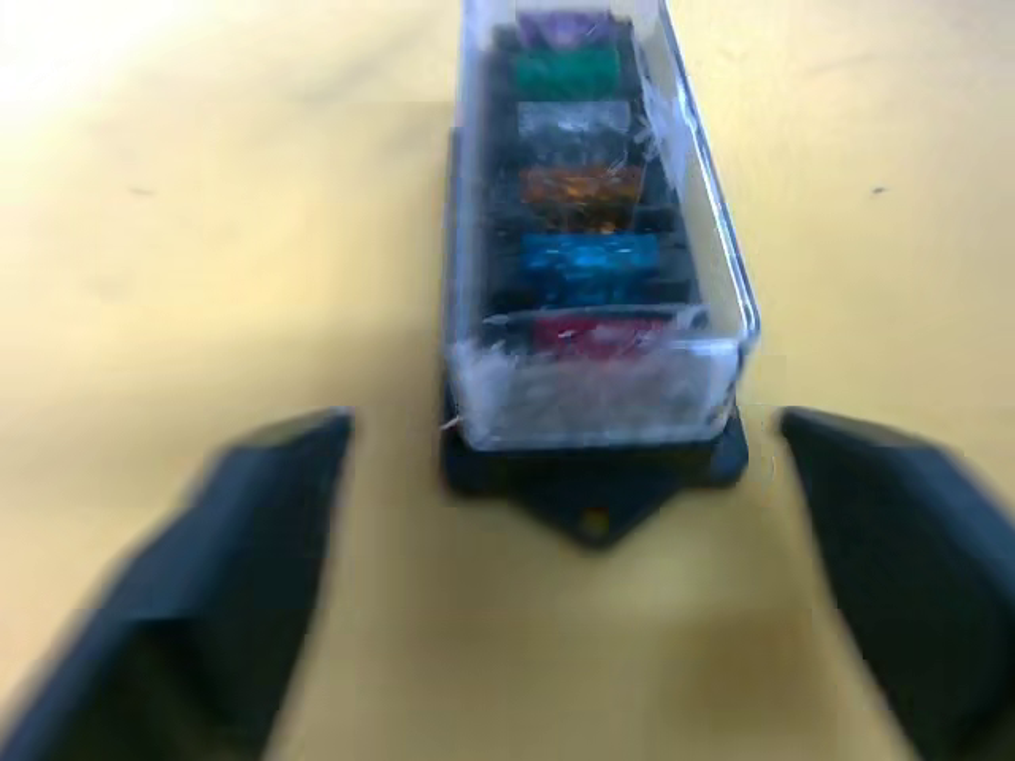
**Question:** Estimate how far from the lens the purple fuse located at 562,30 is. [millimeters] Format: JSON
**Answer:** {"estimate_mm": 124}

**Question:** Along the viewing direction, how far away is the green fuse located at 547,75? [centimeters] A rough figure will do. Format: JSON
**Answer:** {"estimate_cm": 12}

